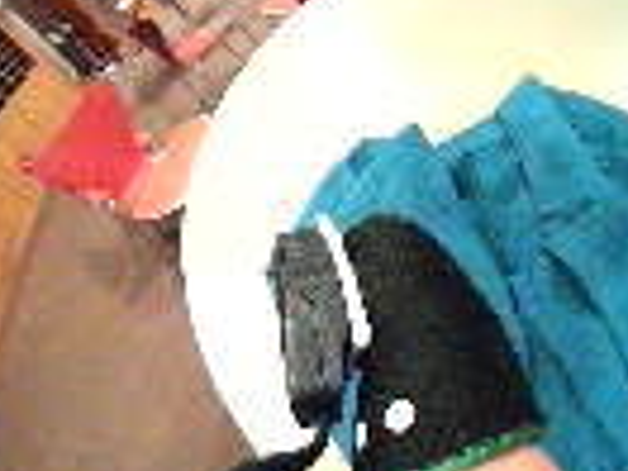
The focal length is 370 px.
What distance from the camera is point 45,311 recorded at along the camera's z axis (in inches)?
77.18

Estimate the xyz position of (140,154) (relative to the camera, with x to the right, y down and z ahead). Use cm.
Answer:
(-70.6, -33.3, 137.9)

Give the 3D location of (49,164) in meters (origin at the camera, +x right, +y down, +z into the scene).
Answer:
(-0.950, -0.255, 1.107)

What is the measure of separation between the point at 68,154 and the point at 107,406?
1.095 meters

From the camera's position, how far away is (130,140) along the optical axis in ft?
4.429

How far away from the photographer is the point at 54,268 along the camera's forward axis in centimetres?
218.8

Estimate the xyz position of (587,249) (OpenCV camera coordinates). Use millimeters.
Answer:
(182, 12, 217)

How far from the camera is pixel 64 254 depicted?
2225 millimetres

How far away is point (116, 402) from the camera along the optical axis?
53.91 inches

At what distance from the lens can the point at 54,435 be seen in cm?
138.0

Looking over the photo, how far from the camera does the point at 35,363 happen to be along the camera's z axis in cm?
172.3

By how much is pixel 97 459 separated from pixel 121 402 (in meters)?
0.277

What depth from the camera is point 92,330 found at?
167.4cm

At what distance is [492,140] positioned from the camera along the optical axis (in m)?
0.296
